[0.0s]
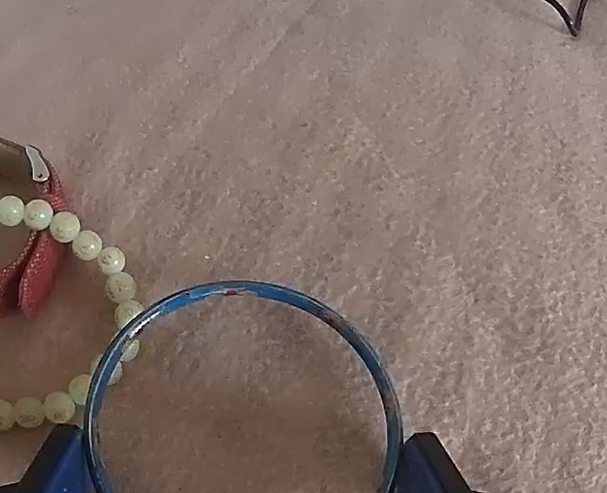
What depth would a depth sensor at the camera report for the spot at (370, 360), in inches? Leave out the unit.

5.2

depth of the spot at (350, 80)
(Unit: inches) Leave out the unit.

7.7

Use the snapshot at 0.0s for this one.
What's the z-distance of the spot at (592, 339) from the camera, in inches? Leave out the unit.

5.7

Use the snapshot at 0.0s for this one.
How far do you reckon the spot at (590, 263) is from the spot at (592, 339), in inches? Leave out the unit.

1.0

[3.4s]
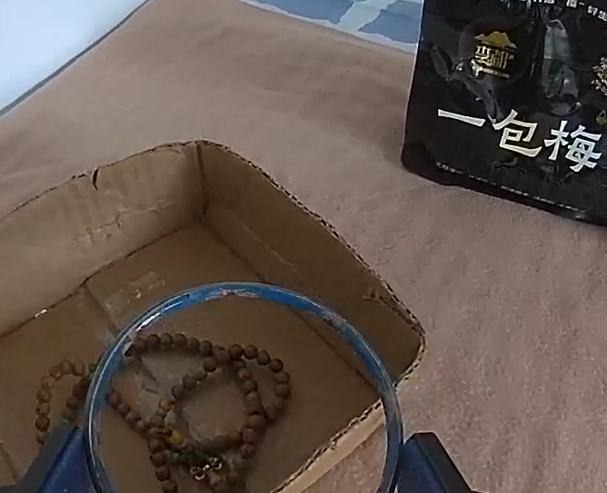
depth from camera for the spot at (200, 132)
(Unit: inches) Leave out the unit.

15.3

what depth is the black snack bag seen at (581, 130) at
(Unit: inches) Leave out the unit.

12.6

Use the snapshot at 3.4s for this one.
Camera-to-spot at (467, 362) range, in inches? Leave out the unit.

10.9

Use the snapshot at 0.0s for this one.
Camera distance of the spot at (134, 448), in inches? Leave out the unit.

4.7

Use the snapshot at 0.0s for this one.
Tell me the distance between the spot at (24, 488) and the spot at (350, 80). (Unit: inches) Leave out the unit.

6.5

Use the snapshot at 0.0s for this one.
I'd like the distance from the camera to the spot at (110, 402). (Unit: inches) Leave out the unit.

4.9

